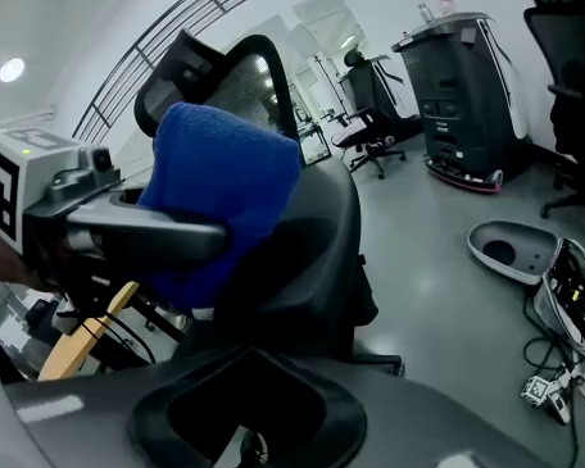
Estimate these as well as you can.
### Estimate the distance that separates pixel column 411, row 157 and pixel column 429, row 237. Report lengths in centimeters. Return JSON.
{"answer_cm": 120.3}

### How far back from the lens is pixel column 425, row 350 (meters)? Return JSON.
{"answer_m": 0.633}

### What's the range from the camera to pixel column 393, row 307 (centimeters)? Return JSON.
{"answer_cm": 85.3}

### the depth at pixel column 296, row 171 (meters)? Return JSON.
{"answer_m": 0.106}

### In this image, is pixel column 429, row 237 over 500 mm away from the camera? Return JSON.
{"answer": true}

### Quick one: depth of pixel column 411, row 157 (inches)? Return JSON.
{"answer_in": 72.5}

